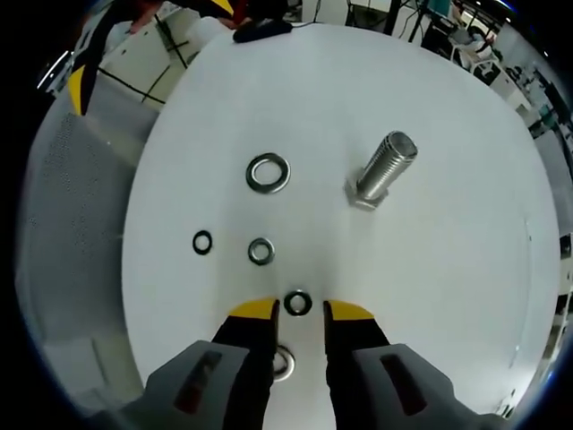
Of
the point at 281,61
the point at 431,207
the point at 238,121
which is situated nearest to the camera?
the point at 431,207

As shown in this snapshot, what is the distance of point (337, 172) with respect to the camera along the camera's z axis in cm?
14.4

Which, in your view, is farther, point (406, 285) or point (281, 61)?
point (281, 61)

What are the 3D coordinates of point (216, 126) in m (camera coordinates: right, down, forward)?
(-0.075, -0.090, 0.159)

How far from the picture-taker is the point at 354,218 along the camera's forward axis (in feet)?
0.441

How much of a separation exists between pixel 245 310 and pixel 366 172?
0.342ft

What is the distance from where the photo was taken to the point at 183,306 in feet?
0.391

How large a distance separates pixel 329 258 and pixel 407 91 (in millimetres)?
238

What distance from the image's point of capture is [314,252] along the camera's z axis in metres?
0.129

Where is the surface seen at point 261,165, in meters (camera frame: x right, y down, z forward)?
(-0.025, -0.043, 0.146)

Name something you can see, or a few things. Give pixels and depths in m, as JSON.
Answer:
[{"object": "small washer", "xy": [260, 250], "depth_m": 0.130}, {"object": "upright bolt", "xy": [384, 169], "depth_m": 0.091}]

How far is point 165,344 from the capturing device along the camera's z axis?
0.359 ft

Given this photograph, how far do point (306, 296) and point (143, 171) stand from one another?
0.654 feet

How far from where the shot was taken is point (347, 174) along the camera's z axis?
143mm

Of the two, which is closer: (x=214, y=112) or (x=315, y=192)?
(x=315, y=192)

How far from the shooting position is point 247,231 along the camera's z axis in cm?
13.3

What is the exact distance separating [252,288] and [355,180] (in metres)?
0.111

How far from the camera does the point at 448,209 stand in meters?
0.135
